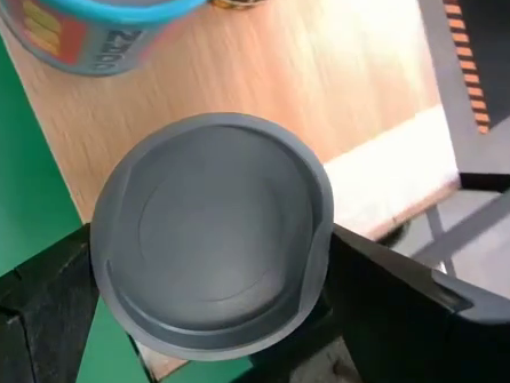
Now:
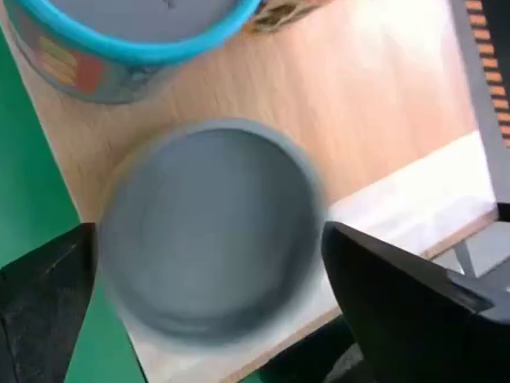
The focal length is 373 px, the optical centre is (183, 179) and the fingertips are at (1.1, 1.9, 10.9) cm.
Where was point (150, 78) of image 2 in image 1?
[130, 45]
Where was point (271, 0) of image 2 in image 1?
out of view
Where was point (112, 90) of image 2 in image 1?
[95, 59]
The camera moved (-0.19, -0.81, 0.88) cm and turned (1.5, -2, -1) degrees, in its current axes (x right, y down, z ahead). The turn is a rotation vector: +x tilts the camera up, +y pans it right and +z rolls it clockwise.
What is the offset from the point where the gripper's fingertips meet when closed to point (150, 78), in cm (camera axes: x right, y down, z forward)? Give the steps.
In image 1: (130, 45)
Lens distortion: small
With the camera's turn undone = (130, 45) rotated by (-1.5, 2, 1) degrees = (146, 56)
Parallax in y = 56 - 78 = -22 px
Pixels from centre = 56 - 179 = -123 px
Depth = (focal length * move down - pixels from centre * move ahead) / parallax = (373 * (-0.81) - (-123) * 0.88) / (-22) = (-302.13 - (-108.24)) / (-22) = -193.89 / (-22) = 8.8 cm
Right of the camera = (x - centre x) * depth / focal length = (150 - 183) * 8.8 / 373 = -0.8 cm
Down from the camera = (y - centre y) * depth / focal length = (78 - 179) * 8.8 / 373 = -2.4 cm
From the fingertips = (right, down, depth) - fingertips = (-0.8, -2.4, 8.8) - (1.1, 1.9, 10.9) = (-1.9, -4.3, -2.1) cm
Would the fingertips close on that exact spot? no
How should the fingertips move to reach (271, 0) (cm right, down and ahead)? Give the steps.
In image 1: out of view, so can't triangulate
Depth by eye: about 11.5 cm
Right of the camera = (x - centre x) * depth / focal length = (271 - 183) * 11.5 / 373 = 2.7 cm
Down from the camera = (y - centre y) * depth / focal length = (0 - 179) * 11.5 / 373 = -5.5 cm
From the fingertips = (right, down, depth) - fingertips = (2.7, -5.5, 11.5) - (1.1, 1.9, 10.9) = (1.6, -7.4, 0.6) cm
Would the fingertips close on that exact spot? no
